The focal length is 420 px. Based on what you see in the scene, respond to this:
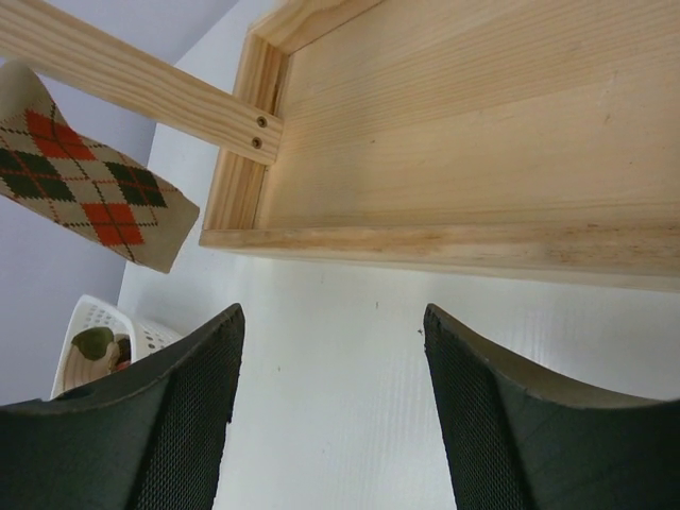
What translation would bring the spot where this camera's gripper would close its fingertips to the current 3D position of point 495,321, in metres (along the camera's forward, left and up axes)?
(0.070, -0.085, -0.014)

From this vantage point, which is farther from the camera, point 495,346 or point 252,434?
point 252,434

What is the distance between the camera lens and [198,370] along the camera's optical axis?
0.324 ft

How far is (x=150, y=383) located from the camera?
0.08 metres

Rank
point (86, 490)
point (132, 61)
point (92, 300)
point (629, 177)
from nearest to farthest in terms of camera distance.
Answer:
point (86, 490), point (629, 177), point (132, 61), point (92, 300)

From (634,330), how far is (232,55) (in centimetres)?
59.0

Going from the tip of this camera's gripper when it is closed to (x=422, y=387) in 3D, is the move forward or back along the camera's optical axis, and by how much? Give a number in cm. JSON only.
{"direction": "forward", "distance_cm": 9.5}

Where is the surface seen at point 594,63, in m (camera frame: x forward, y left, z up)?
(0.204, -0.127, 0.096)

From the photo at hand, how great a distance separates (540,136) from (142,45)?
828 mm

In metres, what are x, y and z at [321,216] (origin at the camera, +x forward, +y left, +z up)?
(0.344, 0.014, 0.033)

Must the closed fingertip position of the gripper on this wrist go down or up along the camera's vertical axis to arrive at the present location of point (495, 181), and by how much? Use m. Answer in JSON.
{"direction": "up", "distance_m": 0.063}

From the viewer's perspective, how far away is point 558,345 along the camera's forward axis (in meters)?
0.19

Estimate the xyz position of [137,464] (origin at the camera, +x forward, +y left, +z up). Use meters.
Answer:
(0.070, 0.034, -0.035)

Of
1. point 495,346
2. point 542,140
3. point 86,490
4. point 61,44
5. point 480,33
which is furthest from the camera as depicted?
point 61,44

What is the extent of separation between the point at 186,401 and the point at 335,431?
21.9 cm

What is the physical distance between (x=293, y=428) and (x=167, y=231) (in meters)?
0.18

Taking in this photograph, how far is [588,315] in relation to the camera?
0.19 metres

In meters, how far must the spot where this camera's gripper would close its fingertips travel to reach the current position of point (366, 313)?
0.14

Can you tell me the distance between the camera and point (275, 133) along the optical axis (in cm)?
41.9

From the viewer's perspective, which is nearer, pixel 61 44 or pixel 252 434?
pixel 61 44

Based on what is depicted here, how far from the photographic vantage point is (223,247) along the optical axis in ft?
1.21

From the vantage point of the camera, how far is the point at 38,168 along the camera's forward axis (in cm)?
27.5

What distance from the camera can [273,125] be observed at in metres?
0.42

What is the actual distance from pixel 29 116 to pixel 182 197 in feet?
0.36

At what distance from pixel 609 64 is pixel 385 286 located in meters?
0.17

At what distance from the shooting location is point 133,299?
27.36 inches

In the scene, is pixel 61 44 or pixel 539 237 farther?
pixel 61 44
